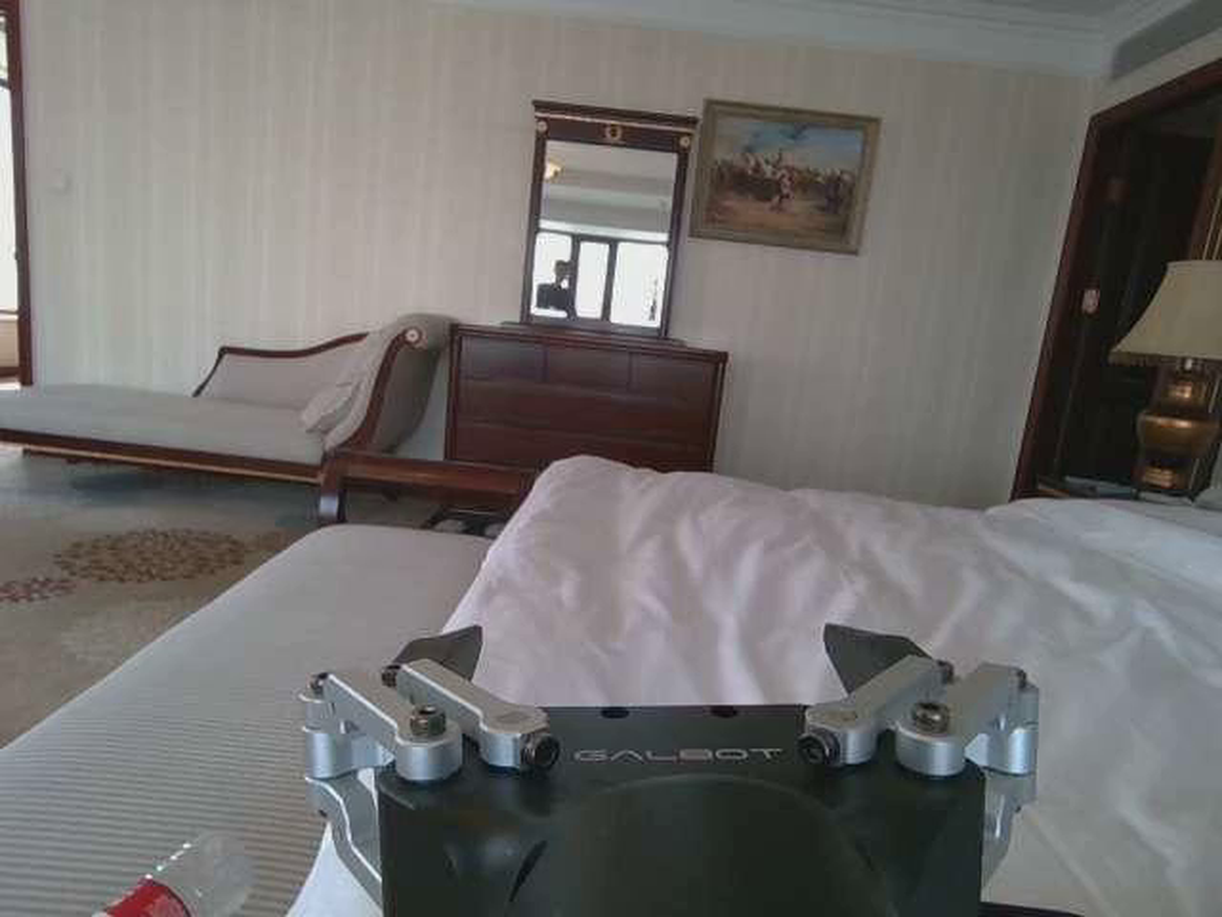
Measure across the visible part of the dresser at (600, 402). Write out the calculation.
Actual size: about 114.5 cm
Endpoints: (449, 389), (719, 414)
Apparent size = sqrt((719 - 449)^2 + (414 - 389)^2) = 271 px
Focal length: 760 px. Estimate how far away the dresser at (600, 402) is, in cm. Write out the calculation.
Depth = focal length * actual size / apparent size = 760 * 114.5 / 271 = 321.1 cm
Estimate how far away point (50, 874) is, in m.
0.627
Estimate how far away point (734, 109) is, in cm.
342.7
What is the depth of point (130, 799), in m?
0.719
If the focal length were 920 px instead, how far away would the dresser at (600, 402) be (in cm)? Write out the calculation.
Depth = focal length * actual size / apparent size = 920 * 114.5 / 271 = 388.7 cm
